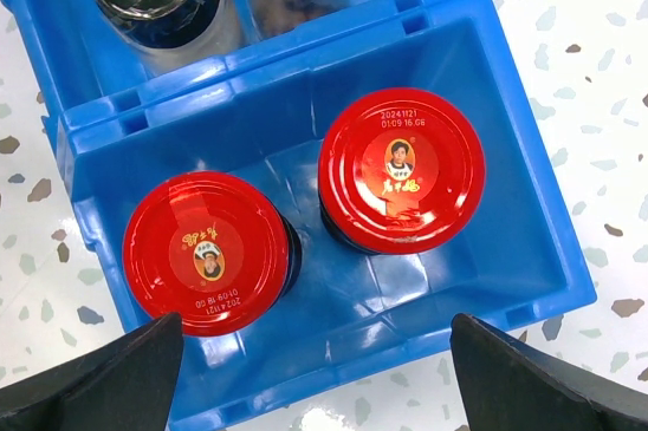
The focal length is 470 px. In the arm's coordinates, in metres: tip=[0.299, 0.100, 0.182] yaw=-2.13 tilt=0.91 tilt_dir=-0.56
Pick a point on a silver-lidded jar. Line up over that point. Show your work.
Silver-lidded jar: pixel (177, 23)
Spot straight below the gripper: (318, 304)
Gap right in the picture: about -0.065 m
Gap up in the picture: about 0.135 m
Picture right, in the arm's axes = (cos(yaw), sin(yaw)) = (cos(-2.13), sin(-2.13)) = (-0.531, -0.848)
Picture up, in the arm's axes = (-sin(yaw), cos(yaw)) = (0.848, -0.531)
Move = gap right * picture right + gap up * picture up = -0.065 * (-0.531, -0.848) + 0.135 * (0.848, -0.531) = (0.149, -0.017) m
Target = tip + move = (0.299, 0.100) + (0.149, -0.017) = (0.448, 0.083) m
Distance to move = sqrt(0.149^2 + (-0.017)^2) = 0.150 m
Lined up before moving (within 0.02 m)? 0.150 >= 0.02, so no
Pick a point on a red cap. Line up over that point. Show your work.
Red cap: pixel (401, 162)
Spot straight below the gripper: (318, 304)
Gap right in the picture: about 0.033 m
Gap up in the picture: about 0.061 m
Picture right, in the arm's axes = (cos(yaw), sin(yaw)) = (cos(-2.13), sin(-2.13)) = (-0.531, -0.848)
Picture up, in the arm's axes = (-sin(yaw), cos(yaw)) = (0.848, -0.531)
Move = gap right * picture right + gap up * picture up = 0.033 * (-0.531, -0.848) + 0.061 * (0.848, -0.531) = (0.034, -0.060) m
Target = tip + move = (0.299, 0.100) + (0.034, -0.060) = (0.333, 0.040) m
Distance to move = sqrt(0.034^2 + (-0.060)^2) = 0.069 m
Lined up before moving (within 0.02 m)? 0.069 >= 0.02, so no
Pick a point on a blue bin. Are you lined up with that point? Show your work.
Blue bin: pixel (248, 113)
Spot straight below the gripper: (318, 304)
Gap right in the picture: about -0.034 m
Gap up in the picture: about 0.098 m
Picture right, in the arm's axes = (cos(yaw), sin(yaw)) = (cos(-2.13), sin(-2.13)) = (-0.531, -0.848)
Picture up, in the arm's axes = (-sin(yaw), cos(yaw)) = (0.848, -0.531)
Move = gap right * picture right + gap up * picture up = -0.034 * (-0.531, -0.848) + 0.098 * (0.848, -0.531) = (0.101, -0.023) m
Target = tip + move = (0.299, 0.100) + (0.101, -0.023) = (0.400, 0.077) m
Distance to move = sqrt(0.101^2 + (-0.023)^2) = 0.104 m
Lined up (within 0.02 m)? 0.104 >= 0.02, so no
